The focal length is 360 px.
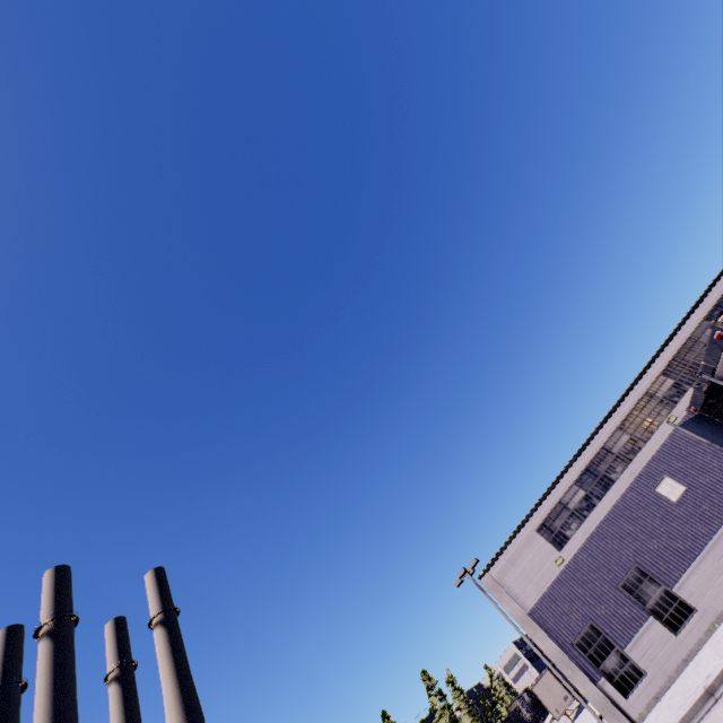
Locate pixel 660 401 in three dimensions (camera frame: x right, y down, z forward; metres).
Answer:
(16.26, 2.18, 19.67)

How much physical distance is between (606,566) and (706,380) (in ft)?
61.5

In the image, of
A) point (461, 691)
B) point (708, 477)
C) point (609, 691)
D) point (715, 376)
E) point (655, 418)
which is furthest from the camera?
point (461, 691)

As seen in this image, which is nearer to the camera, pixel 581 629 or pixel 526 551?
pixel 581 629

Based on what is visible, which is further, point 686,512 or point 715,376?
point 686,512

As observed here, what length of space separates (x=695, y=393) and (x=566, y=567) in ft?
60.0

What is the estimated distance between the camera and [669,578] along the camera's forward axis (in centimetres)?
1652

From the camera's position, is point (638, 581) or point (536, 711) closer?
point (638, 581)

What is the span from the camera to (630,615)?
16.7 m

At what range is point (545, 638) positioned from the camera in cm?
1778

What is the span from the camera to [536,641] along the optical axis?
17.9m

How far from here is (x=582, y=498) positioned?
19.7m

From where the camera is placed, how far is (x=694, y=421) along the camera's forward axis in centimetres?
471

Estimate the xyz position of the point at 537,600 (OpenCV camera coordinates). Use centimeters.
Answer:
(910, 1238, 1873)

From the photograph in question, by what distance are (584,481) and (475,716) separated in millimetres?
88293

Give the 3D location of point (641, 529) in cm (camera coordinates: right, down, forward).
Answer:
(1373, 824, 1775)

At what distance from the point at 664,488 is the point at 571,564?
597 centimetres

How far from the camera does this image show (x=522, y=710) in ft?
225

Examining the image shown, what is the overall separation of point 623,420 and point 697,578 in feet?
24.8

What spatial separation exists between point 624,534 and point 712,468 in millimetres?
5175

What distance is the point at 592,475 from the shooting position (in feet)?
65.3

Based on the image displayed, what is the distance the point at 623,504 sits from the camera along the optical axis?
18.5 meters

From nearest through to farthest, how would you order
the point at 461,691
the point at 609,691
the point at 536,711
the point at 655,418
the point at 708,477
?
1. the point at 609,691
2. the point at 708,477
3. the point at 655,418
4. the point at 536,711
5. the point at 461,691
